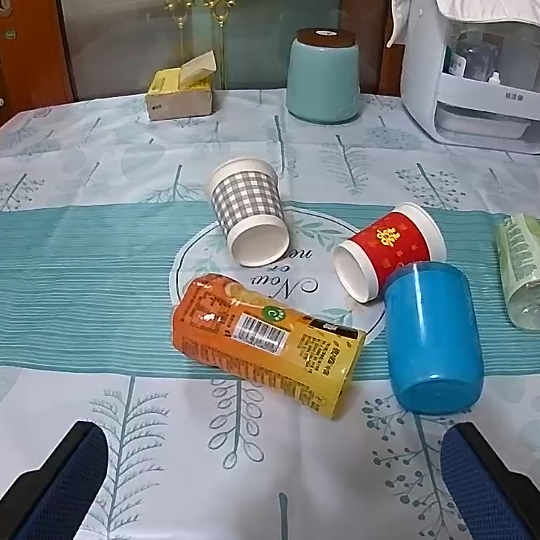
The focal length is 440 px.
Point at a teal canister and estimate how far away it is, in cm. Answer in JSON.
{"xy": [323, 76], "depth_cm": 55.8}
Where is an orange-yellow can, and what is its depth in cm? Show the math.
Pixel: (266, 342)
Opposite edges: (180, 302), (350, 376)
Size in the image = sqrt((350 - 180)^2 + (376 - 302)^2) = 185 px
True size ≈ 12.2 cm
Depth = focal length * true size / size in the image = 440 * 12.2 / 185 = 29.0 cm
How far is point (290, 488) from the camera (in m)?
0.261
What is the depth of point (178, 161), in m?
0.534
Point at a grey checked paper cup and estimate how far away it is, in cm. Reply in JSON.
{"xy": [249, 213], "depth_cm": 36.4}
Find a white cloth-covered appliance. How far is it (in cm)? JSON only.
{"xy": [492, 55], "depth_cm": 48.7}
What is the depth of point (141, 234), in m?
0.430
